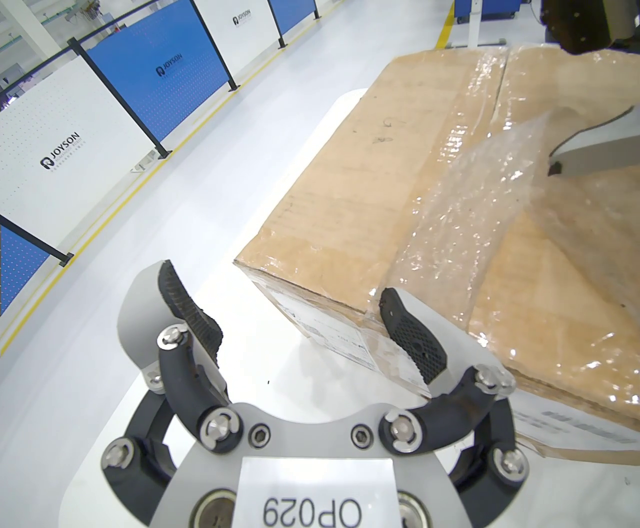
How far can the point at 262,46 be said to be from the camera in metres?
3.225

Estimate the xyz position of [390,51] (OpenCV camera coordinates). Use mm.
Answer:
(814, -2235, 2317)

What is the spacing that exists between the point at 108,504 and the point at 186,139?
3211 mm

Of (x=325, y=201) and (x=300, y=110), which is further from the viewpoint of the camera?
(x=300, y=110)

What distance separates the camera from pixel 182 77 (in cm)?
249.4

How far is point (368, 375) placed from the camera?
242mm

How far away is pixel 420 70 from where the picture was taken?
0.227 metres

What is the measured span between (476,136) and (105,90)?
10.109 feet

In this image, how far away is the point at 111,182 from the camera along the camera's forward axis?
87.57 inches

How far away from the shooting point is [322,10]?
4.050 m

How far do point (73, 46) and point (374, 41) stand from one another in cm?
293.5

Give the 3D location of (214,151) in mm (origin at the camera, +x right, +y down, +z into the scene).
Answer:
(-915, -1124, 2233)

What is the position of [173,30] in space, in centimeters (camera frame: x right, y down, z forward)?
(-142.3, -248.7, 226.7)

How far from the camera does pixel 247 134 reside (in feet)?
7.260

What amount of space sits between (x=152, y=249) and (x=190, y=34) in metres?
2.554

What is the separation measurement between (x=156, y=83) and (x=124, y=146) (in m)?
0.737

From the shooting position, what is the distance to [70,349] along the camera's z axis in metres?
1.340

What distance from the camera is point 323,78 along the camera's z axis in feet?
7.915

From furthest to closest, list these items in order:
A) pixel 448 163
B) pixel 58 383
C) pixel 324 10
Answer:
1. pixel 324 10
2. pixel 58 383
3. pixel 448 163

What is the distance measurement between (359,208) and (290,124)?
2.284m

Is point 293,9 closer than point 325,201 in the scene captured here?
No

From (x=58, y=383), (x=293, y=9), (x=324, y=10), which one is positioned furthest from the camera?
(x=324, y=10)

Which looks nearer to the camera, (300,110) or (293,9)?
(300,110)
